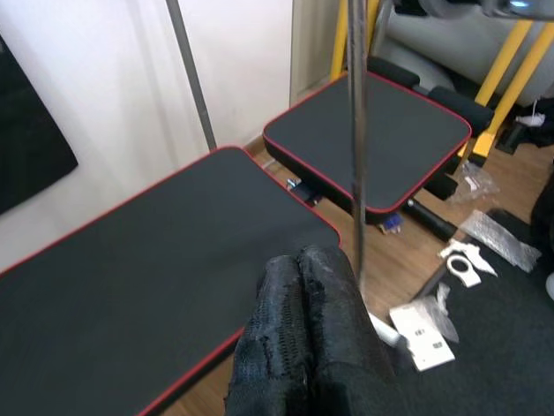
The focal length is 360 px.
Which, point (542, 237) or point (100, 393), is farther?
point (542, 237)

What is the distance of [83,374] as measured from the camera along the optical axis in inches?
14.83

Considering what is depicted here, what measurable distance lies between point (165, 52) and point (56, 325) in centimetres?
58.3

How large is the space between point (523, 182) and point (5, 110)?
1.325 meters

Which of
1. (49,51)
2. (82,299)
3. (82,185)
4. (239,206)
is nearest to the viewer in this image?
(82,299)

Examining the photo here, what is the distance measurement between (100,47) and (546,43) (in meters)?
1.099

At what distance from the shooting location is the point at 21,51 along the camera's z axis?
22.21 inches

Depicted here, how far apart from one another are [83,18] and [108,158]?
0.285 m

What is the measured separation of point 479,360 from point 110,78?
39.13 inches

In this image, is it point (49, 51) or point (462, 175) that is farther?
point (462, 175)

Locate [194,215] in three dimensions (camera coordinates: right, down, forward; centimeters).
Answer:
(-11.4, 1.0, 49.8)

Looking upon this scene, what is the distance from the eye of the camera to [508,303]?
88.5 cm

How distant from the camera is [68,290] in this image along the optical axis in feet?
1.420

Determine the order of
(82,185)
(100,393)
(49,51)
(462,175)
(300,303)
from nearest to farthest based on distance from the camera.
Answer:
(300,303) < (100,393) < (49,51) < (82,185) < (462,175)

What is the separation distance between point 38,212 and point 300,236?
22.53 inches

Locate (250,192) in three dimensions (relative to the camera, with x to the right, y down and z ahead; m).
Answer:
(-0.038, -0.022, 0.520)

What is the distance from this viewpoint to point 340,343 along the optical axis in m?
0.063

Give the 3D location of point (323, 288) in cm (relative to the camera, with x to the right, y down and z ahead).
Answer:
(1.0, 1.7, 7.5)

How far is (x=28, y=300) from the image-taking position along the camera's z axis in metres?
0.426

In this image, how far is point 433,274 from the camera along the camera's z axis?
0.935 meters

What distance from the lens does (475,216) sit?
40.41 inches

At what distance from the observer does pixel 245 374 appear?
63 mm

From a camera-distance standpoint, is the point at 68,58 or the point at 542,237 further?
the point at 542,237
